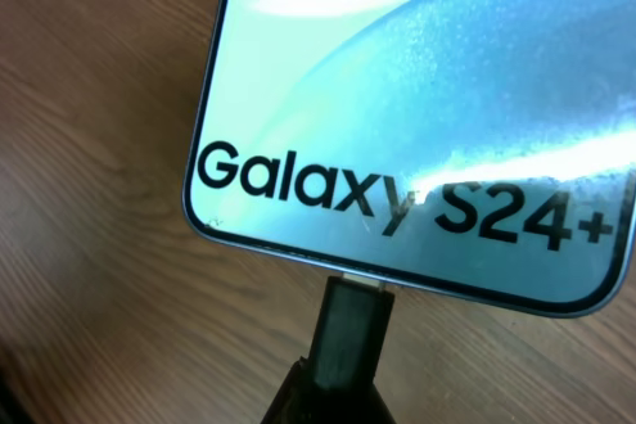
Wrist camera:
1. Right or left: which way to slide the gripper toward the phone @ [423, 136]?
right
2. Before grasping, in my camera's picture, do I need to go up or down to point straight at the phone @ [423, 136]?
up
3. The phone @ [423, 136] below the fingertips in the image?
no
